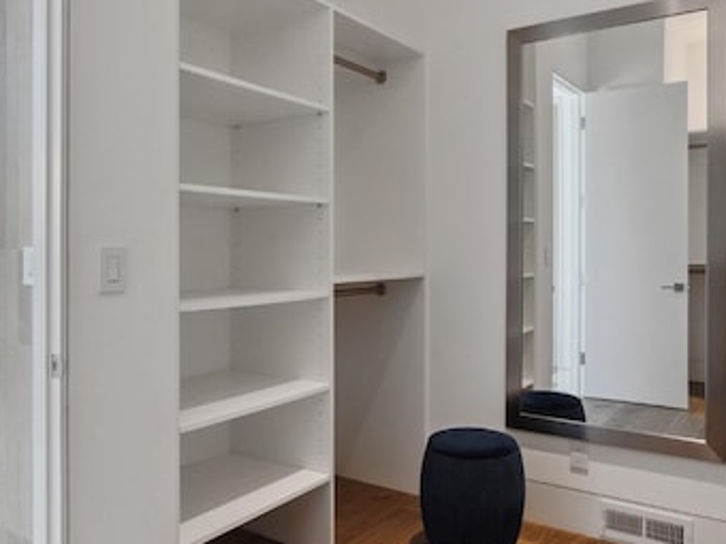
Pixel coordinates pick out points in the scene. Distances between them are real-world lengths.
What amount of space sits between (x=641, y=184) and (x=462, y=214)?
75cm

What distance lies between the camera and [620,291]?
248 cm

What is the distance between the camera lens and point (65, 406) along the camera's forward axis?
1.54 m

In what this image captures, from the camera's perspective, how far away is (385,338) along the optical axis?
299cm

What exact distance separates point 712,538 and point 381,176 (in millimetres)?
1968

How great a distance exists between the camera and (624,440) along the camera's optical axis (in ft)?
7.83

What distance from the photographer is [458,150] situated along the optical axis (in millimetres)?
2770

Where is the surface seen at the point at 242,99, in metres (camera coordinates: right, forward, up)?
(-0.40, 2.15, 0.59)

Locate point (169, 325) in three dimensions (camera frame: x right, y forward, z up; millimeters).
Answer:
(-525, 1778, -143)

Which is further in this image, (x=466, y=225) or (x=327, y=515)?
(x=466, y=225)

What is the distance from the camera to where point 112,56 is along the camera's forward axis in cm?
162

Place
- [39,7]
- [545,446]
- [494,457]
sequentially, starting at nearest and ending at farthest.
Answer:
[39,7] < [494,457] < [545,446]

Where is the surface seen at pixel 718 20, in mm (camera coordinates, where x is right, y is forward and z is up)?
(1257, 2133, 890)

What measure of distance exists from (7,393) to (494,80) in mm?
2099

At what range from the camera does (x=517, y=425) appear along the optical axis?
265cm

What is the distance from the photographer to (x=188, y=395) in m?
2.21

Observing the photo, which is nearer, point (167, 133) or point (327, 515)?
point (167, 133)

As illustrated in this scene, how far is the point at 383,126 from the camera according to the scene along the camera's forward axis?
9.73 ft

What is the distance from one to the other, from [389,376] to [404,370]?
3.5 inches

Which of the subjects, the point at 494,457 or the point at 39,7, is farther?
the point at 494,457

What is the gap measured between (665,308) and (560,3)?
128cm

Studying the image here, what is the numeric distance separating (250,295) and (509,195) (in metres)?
1.18

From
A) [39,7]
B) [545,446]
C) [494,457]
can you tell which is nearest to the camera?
[39,7]
